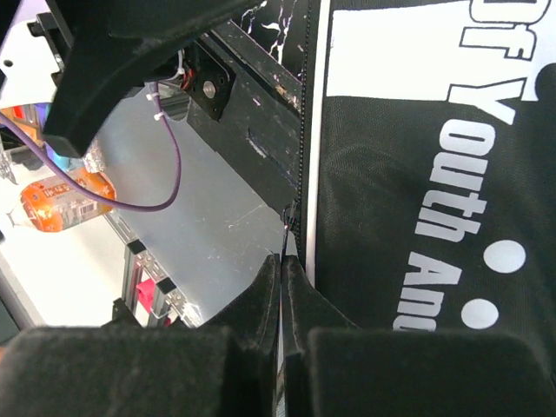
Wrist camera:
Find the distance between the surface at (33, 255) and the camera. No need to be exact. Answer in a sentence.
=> Measured from the camera, the surface at (33, 255) is 2.14m away.
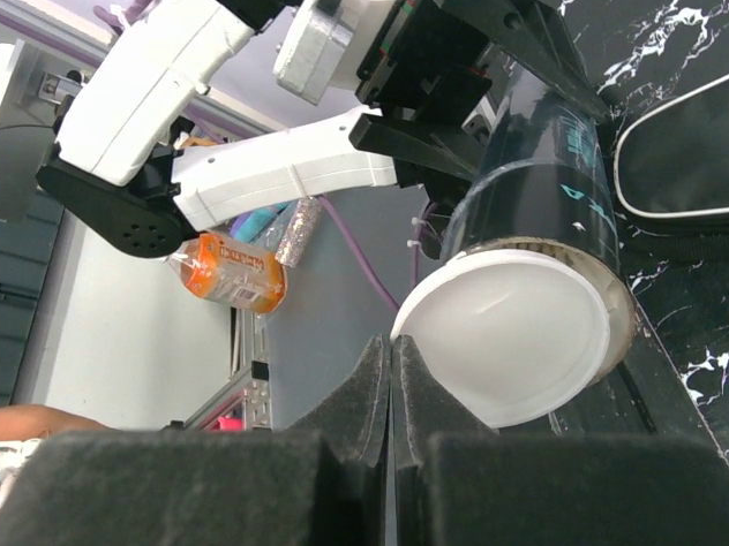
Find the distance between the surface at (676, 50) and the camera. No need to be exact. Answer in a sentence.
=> Measured from the camera, the surface at (676, 50) is 0.40m away.
